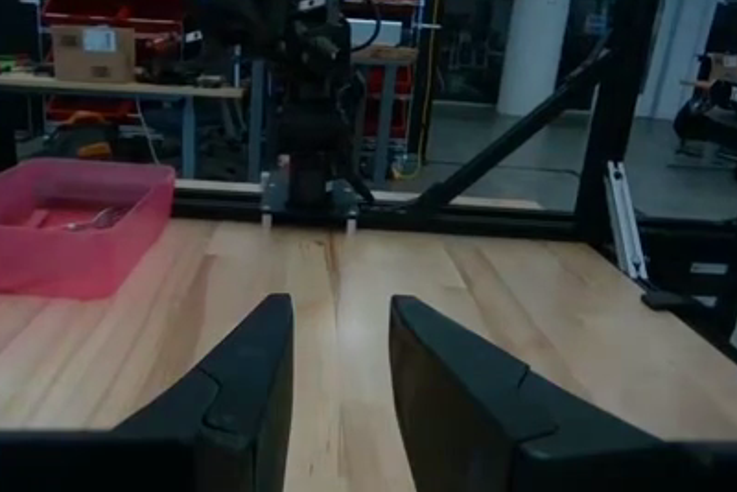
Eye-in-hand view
Question: For a two-finger grasp, how wide is the cardboard box @ x=94, y=46?
Answer: About 0.8 ft.

Question: Give me a length estimate for the cardboard box @ x=94, y=46.
Answer: About 1.1 ft.

